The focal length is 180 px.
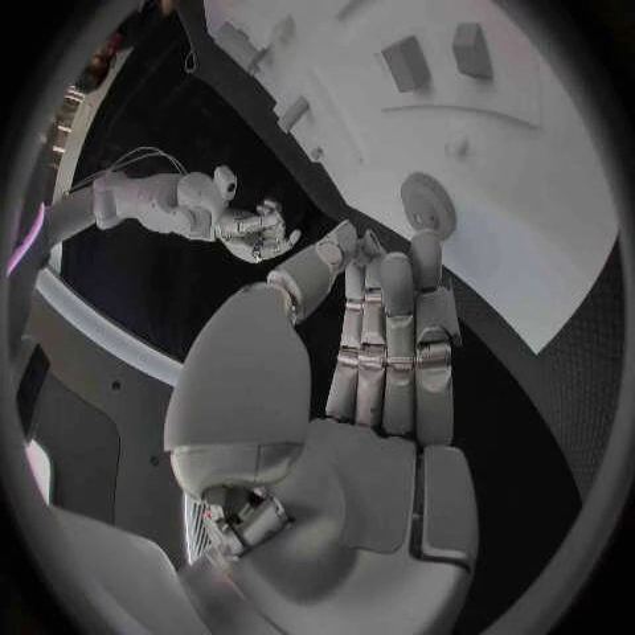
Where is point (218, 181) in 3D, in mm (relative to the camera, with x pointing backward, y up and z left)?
(-275, 212, 192)

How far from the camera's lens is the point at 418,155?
0.097m

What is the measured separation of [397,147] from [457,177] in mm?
50

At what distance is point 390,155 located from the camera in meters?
0.120

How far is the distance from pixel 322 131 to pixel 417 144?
0.355ft

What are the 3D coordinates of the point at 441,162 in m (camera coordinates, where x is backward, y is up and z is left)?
(-0.085, 0.084, -0.081)

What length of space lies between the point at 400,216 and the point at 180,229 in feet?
1.219

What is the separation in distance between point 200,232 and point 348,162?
291 millimetres

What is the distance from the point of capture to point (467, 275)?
0.140 meters

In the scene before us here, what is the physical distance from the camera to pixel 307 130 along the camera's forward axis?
0.530 ft

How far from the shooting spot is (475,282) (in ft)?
0.435

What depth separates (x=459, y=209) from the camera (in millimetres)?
99

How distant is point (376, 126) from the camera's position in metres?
0.106

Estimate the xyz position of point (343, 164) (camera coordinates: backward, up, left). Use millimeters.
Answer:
(-187, 152, -29)

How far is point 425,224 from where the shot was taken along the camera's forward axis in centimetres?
12.4

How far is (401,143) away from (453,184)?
0.148 feet

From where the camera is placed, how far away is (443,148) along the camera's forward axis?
2.99 inches

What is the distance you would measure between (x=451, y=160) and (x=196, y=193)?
38.2 cm
